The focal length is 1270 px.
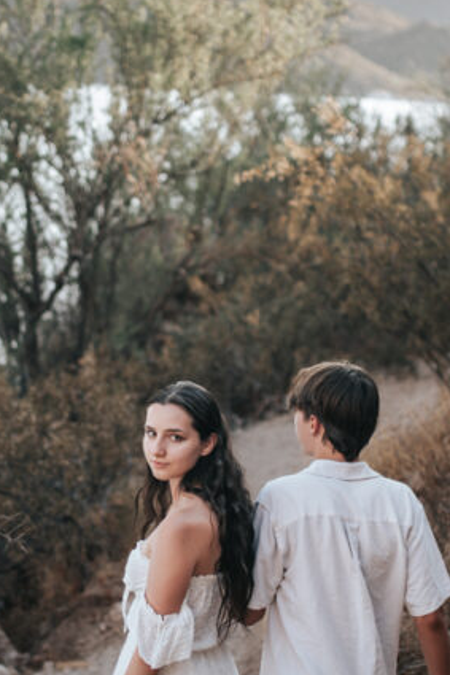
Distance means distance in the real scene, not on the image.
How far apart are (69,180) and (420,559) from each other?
38.1ft

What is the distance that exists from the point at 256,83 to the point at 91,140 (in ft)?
8.05

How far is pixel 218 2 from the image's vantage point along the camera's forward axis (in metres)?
15.2

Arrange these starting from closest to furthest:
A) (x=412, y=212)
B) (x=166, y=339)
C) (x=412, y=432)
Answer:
(x=412, y=432), (x=412, y=212), (x=166, y=339)

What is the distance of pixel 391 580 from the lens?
3.46m

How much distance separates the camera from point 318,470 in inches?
136

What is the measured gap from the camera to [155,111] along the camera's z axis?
48.9ft

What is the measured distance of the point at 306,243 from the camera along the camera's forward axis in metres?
11.5

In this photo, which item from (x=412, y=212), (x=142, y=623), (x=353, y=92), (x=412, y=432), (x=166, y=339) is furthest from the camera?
(x=353, y=92)

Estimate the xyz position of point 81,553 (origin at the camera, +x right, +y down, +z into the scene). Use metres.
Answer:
(-1.17, 1.77, 10.33)

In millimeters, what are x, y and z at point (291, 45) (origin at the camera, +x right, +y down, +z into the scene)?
(806, -3566, 15578)

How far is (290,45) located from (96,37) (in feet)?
8.33

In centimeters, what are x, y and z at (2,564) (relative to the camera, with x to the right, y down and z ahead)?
(-184, 188, 1040)

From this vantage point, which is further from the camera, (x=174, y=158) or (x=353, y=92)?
(x=353, y=92)

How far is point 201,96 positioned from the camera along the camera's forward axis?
15.3m

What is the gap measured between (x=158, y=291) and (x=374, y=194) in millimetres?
5697

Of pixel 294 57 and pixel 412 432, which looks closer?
pixel 412 432

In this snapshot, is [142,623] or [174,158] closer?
[142,623]

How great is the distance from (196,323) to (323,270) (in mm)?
1649

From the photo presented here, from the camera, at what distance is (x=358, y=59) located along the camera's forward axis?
115ft

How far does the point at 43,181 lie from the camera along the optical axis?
14792 mm

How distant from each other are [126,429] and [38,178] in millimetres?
4455

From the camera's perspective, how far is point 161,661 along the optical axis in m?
3.17
